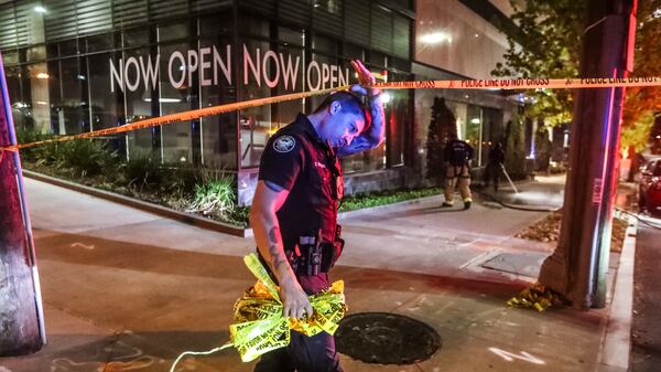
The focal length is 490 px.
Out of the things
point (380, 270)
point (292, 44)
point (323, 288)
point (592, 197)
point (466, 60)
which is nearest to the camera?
point (323, 288)

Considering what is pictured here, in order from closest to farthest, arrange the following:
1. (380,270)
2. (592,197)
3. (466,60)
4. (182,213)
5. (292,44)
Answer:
(592,197), (380,270), (182,213), (292,44), (466,60)

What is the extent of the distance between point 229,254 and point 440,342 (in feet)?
10.9

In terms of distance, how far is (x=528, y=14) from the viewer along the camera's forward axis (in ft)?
31.7

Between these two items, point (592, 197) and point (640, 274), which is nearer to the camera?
point (592, 197)

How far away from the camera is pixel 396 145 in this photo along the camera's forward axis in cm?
1527

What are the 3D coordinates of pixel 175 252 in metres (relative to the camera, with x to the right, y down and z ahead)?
(-2.02, 0.86, 6.43)

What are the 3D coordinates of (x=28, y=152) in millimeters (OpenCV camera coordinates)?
(-7544, -824, 12297)

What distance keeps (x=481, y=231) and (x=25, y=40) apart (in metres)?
13.9

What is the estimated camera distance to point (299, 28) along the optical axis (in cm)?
1136

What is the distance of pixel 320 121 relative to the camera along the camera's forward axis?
8.47ft

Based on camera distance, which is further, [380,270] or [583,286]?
[380,270]

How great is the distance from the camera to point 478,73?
1978 centimetres

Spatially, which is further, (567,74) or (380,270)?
(567,74)

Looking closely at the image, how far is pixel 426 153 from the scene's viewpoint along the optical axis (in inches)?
634

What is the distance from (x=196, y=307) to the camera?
4.62 meters

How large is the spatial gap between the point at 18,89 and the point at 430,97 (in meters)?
12.9

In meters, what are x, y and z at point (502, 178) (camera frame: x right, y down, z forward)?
(6.76, -0.30, 19.33)

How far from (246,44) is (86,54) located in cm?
558

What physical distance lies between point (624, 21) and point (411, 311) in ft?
11.1

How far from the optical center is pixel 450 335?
13.8 ft

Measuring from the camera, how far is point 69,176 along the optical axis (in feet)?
34.1

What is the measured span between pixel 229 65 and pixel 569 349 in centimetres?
788
